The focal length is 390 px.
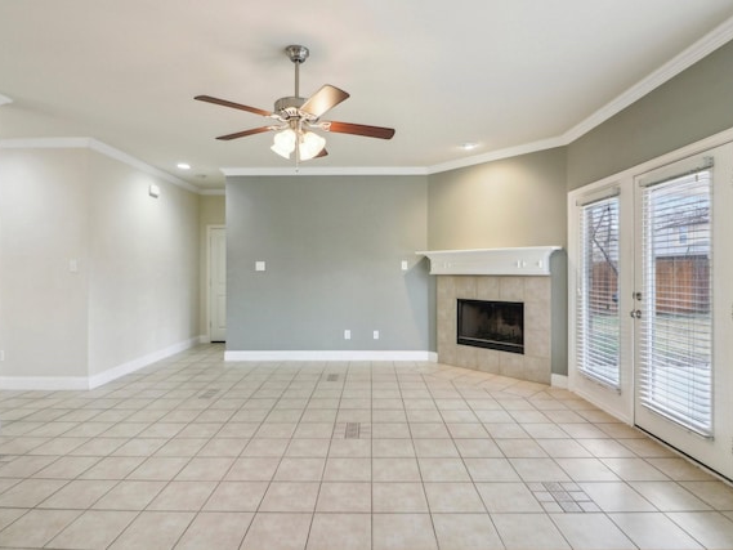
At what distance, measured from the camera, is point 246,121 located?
3.80 meters

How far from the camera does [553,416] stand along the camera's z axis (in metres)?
3.38

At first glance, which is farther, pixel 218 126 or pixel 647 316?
pixel 218 126

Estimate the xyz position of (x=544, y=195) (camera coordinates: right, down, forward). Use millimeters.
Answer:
(2027, -909, 4377)

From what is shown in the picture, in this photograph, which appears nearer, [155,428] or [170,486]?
[170,486]

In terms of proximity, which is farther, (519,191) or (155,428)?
(519,191)

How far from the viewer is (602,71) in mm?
2814

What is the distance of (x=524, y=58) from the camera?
8.66ft

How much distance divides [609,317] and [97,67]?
4.53 meters

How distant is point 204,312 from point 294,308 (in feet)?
8.03

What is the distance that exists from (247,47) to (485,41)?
1.52 metres

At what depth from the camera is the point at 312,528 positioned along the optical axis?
193 centimetres

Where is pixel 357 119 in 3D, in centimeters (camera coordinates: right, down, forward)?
(-8, -150, 372)

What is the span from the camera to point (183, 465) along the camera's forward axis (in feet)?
8.51

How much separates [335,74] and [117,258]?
366 cm

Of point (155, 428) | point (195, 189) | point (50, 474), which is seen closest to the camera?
point (50, 474)

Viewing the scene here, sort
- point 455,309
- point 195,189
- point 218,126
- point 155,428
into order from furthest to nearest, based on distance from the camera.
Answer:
point 195,189
point 455,309
point 218,126
point 155,428

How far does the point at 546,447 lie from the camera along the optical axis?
279cm

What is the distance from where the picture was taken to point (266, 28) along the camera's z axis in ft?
7.68

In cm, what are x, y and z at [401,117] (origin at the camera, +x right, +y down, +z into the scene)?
(33, -150, 369)

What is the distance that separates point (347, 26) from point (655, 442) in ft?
11.7

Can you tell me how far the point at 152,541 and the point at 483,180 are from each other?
4667 millimetres

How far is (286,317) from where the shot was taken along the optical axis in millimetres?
5593
